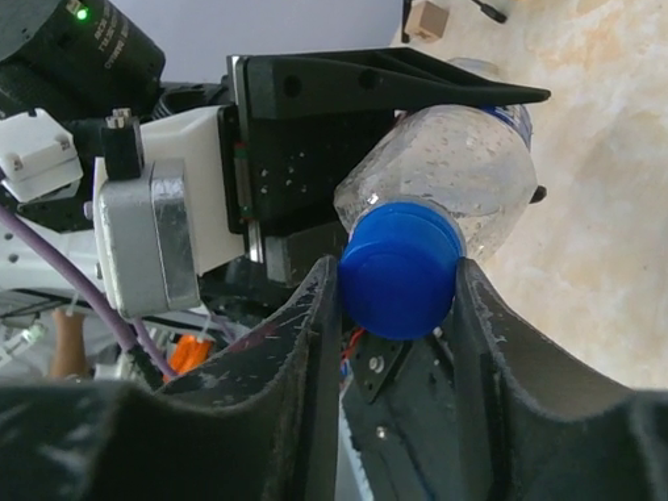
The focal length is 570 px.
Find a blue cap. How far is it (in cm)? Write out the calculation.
Position in the image: (404, 250)
Endpoints: (382, 337), (415, 203)
Size in the image = sqrt((415 - 382)^2 + (337 - 203)^2) = 138 px
Real size: about 3.4 cm
Depth = focal length * real size / size in the image = 570 * 3.4 / 138 = 14.0 cm
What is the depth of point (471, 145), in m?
0.197
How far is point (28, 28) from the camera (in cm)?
21.0
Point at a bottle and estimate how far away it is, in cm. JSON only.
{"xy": [420, 204], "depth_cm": 14.9}
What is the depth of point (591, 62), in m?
0.390
